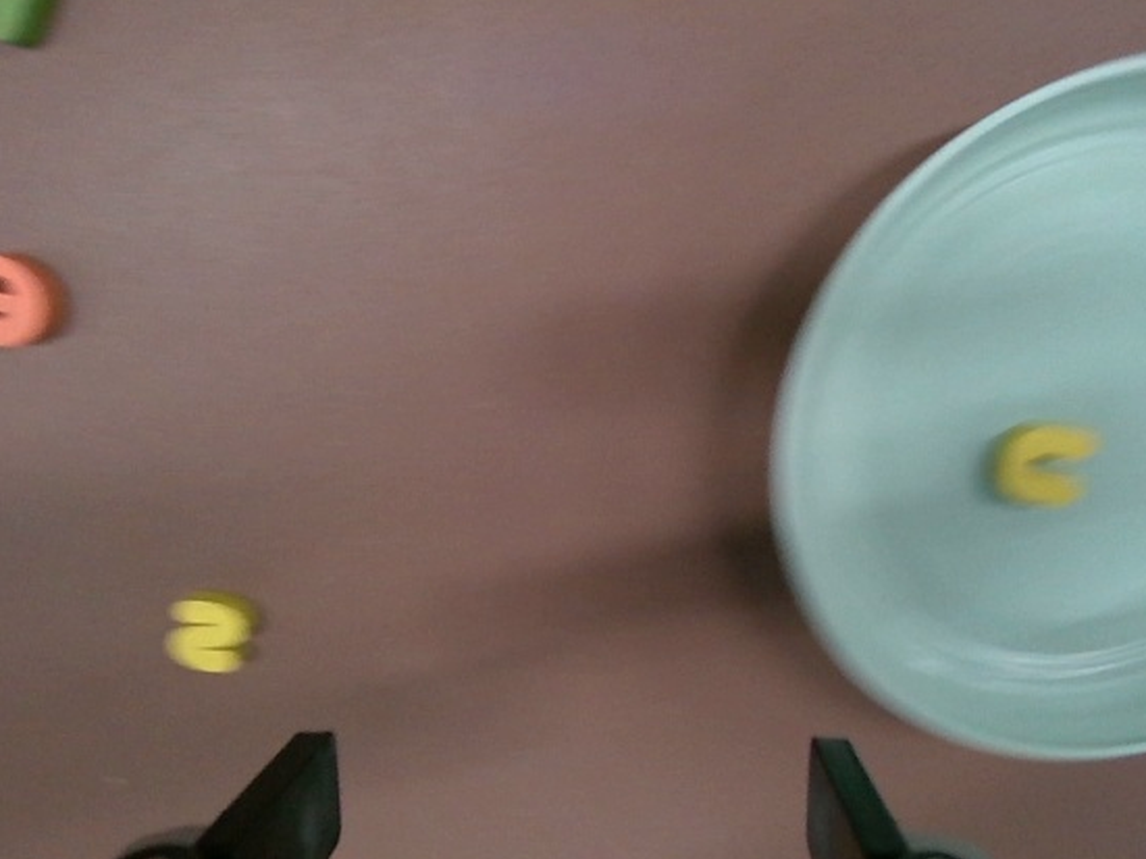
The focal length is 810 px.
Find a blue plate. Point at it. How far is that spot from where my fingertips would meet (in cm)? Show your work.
Where the fingertips would meet: pixel (580, 755), depth ≈ 16.4 cm
Blue plate: pixel (1082, 267), depth ≈ 22.5 cm
Ahead = object depth − fingertip depth = 22.5 − 16.4 = 6.1 cm
Right of the fingertips ≈ 13.8 cm
Down from the fingertips ≈ -11.5 cm
Total distance = √(ahead² + right² + down²) = √(6.1² + 13.8² + (-11.5)²) = 19.0 cm
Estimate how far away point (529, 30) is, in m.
0.21
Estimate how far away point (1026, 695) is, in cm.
25.6
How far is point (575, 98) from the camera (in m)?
0.21
